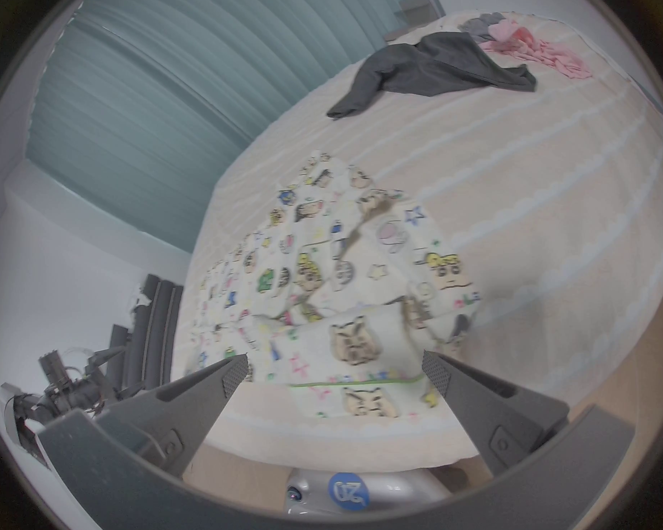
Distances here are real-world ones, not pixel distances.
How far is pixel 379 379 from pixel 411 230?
154 mm

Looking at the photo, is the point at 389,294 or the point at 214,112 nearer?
the point at 389,294

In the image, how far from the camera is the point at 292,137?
1.923ft

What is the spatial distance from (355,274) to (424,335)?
10.8cm

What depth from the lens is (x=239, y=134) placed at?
47.31 inches

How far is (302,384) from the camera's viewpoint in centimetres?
18.5

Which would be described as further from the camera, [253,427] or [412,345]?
[253,427]

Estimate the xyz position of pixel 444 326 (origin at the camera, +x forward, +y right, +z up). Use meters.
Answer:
(0.137, 0.094, -0.051)

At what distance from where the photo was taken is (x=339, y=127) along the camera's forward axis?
1.358 ft

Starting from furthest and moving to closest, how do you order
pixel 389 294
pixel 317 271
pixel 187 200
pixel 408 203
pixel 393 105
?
pixel 187 200
pixel 393 105
pixel 317 271
pixel 408 203
pixel 389 294

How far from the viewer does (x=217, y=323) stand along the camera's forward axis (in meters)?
0.369

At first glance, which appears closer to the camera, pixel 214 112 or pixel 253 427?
pixel 253 427

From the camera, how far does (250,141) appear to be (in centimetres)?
127.0

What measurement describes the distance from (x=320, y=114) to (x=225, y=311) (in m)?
0.682

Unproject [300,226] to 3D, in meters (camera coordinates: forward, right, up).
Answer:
(0.307, -0.053, 0.064)

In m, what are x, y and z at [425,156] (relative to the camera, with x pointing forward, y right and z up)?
(0.229, 0.136, 0.156)

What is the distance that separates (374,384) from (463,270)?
0.132 meters

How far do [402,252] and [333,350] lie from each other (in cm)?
12.1

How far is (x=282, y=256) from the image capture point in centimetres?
32.4

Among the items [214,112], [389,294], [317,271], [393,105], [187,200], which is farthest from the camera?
[187,200]

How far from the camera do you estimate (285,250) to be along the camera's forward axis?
324 mm

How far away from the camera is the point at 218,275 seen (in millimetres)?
462

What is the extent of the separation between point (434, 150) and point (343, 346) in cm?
28.4
